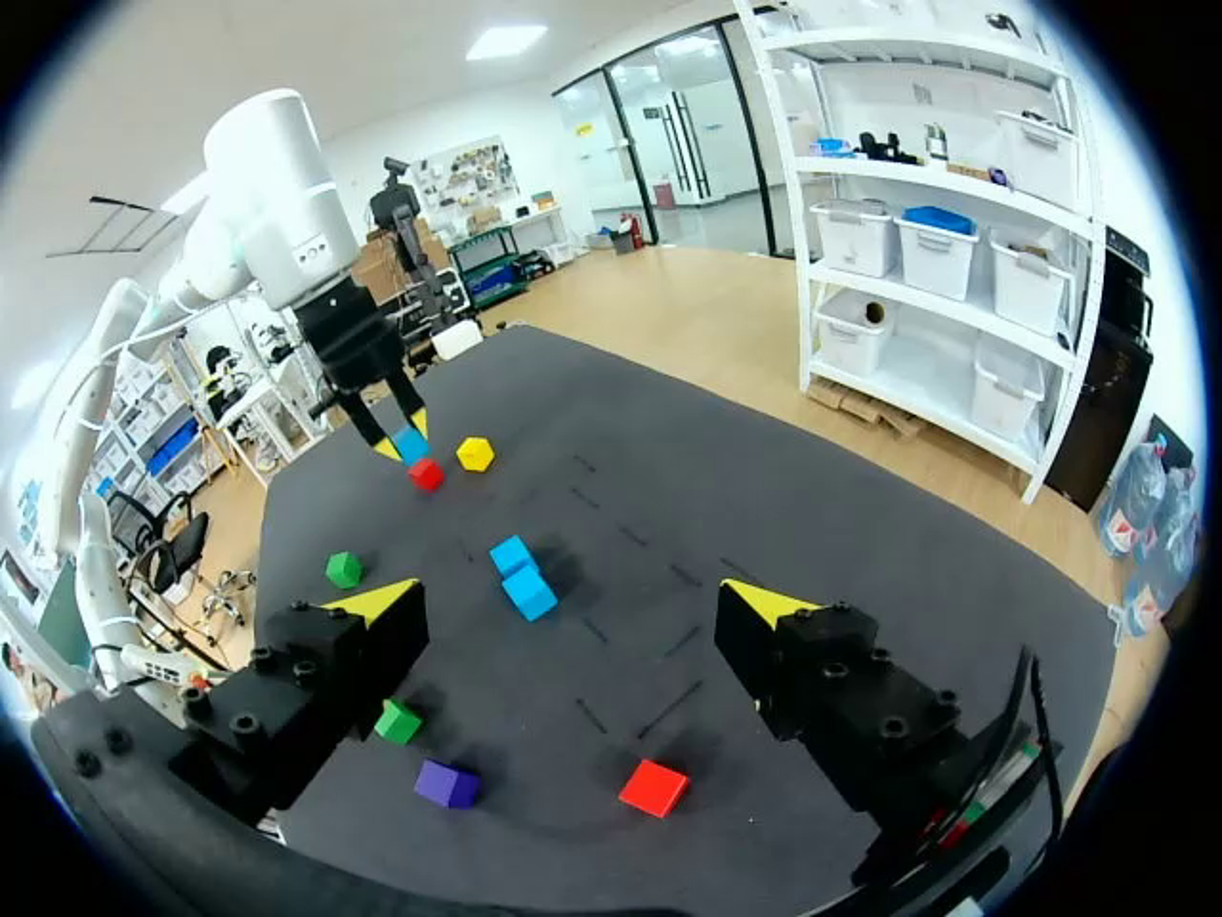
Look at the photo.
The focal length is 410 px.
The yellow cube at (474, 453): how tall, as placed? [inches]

1.2 inches

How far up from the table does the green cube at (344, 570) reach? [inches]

1.1 inches

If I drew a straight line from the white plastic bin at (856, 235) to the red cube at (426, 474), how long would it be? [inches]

55.7 inches

